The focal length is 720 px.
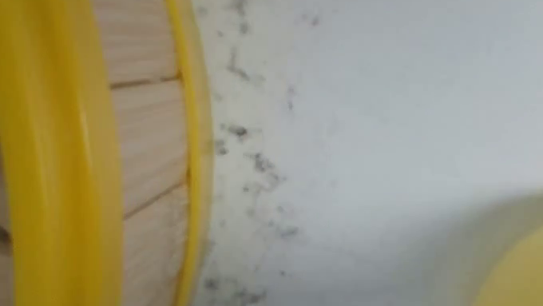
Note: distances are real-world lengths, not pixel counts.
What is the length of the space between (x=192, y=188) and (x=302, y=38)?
37 mm

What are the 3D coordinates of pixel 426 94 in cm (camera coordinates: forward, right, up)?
(14.1, 3.0, 1.2)

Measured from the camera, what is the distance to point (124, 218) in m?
0.11

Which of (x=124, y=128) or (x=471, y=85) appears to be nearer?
(x=124, y=128)

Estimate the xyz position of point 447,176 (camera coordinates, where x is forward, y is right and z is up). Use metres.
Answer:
(0.143, 0.035, -0.005)

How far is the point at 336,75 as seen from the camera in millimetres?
145

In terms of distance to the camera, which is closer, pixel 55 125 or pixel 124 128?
pixel 55 125

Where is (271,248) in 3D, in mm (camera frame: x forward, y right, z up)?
(152, 0, -20)

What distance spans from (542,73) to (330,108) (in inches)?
1.64

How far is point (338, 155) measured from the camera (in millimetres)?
147

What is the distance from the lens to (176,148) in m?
0.13

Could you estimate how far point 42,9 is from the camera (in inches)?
3.46

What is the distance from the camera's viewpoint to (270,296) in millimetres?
153

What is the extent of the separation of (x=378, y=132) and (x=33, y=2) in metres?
0.07

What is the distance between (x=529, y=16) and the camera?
136 mm

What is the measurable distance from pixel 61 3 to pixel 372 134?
0.07 m

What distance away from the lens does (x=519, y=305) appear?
0.401ft

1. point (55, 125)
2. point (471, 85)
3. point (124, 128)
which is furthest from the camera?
point (471, 85)

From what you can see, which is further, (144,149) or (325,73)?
(325,73)

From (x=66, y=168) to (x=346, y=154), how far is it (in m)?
0.07

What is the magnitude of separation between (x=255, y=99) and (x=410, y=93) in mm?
31

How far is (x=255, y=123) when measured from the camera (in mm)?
149

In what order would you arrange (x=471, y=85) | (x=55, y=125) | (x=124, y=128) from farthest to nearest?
(x=471, y=85)
(x=124, y=128)
(x=55, y=125)
